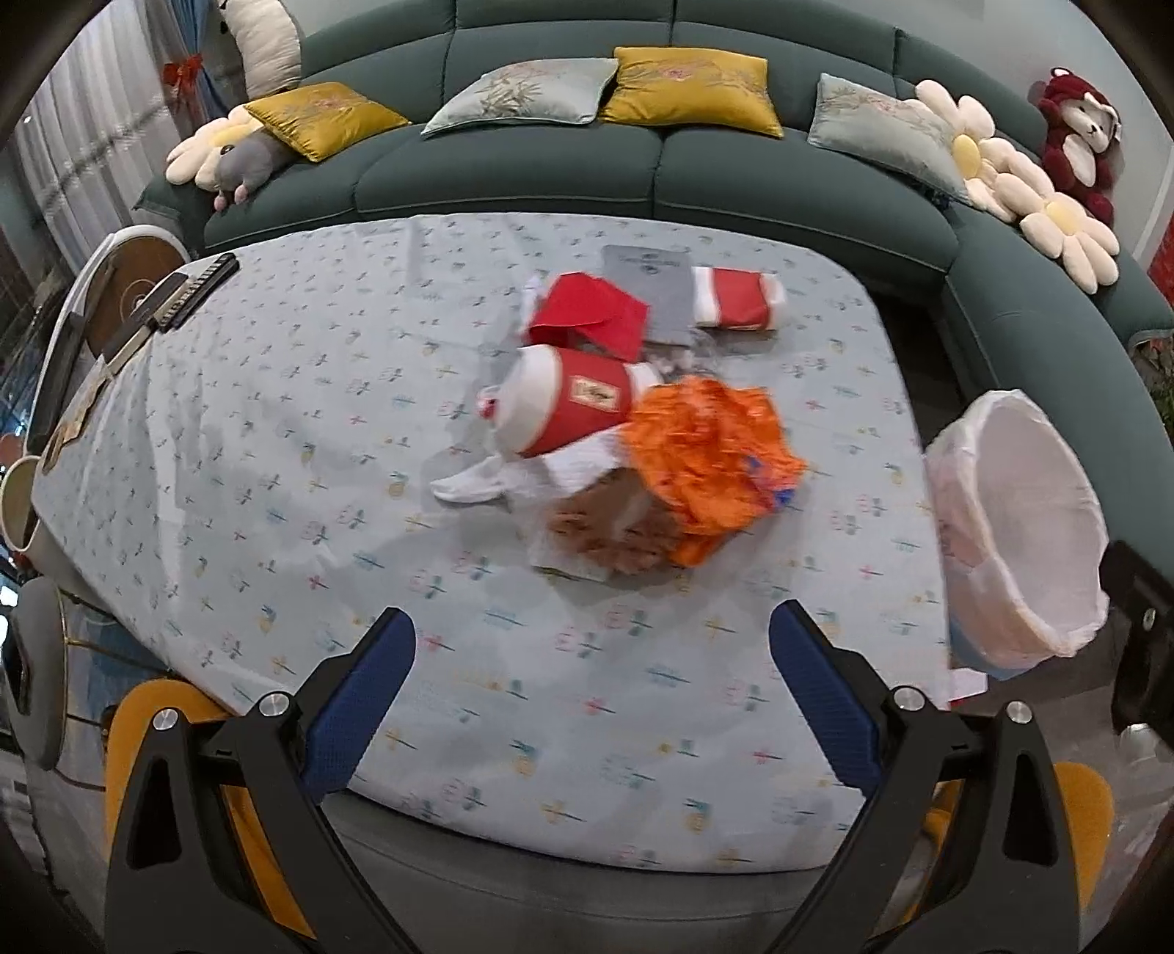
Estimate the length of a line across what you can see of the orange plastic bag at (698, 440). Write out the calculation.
True size: about 8.2 cm
Opposite edges: (668, 385), (746, 524)
Size in the image = sqrt((746 - 668)^2 + (524 - 385)^2) = 159 px
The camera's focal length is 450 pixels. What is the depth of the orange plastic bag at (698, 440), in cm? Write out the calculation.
Distance from the camera = focal length * true size / size in the image = 450 * 8.2 / 159 = 23.2 cm
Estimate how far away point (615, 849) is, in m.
0.175
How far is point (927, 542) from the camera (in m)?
0.255
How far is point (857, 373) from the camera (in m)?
0.339
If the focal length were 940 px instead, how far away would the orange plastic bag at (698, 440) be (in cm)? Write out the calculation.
Distance from the camera = focal length * true size / size in the image = 940 * 8.2 / 159 = 48.5 cm
